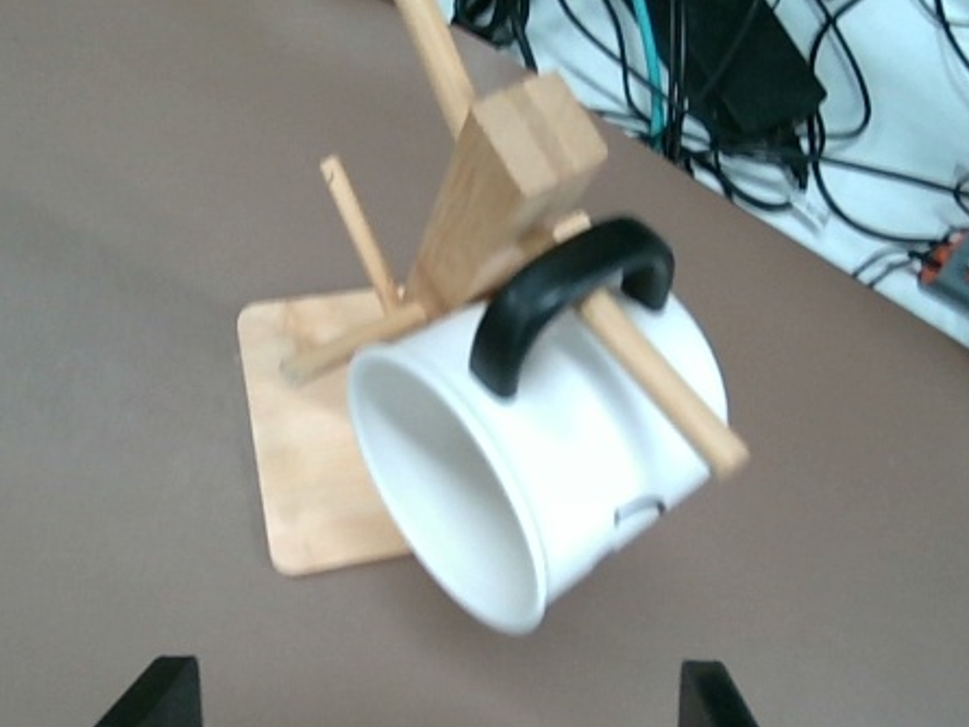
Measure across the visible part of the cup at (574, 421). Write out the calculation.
Physical size ≈ 12.1 cm
Edges: (394, 517), (708, 351)
Apparent size = sqrt((708 - 394)^2 + (517 - 351)^2) = 355 px
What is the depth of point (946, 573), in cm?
57.7
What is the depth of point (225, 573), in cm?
47.8
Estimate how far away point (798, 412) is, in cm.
58.1
